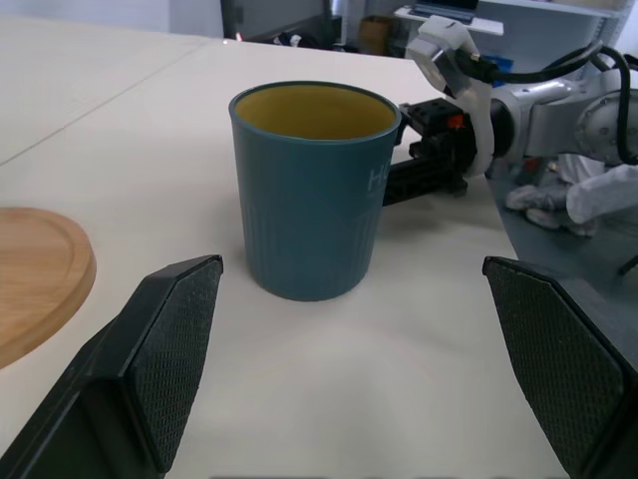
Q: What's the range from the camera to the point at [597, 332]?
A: ~6.4 cm
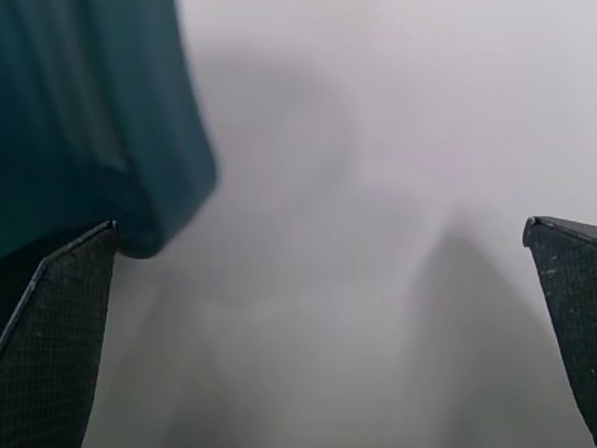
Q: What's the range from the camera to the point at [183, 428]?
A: ~9.1 cm
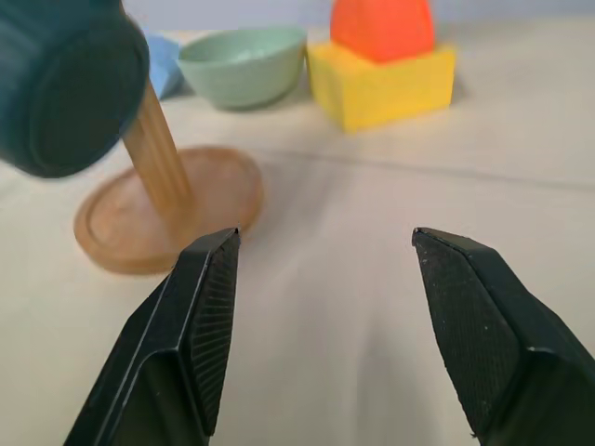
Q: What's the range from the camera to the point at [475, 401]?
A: ~6.8 cm
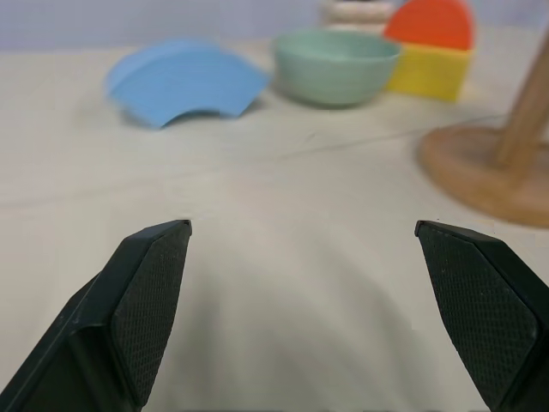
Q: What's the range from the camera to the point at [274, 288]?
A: ~16.3 cm
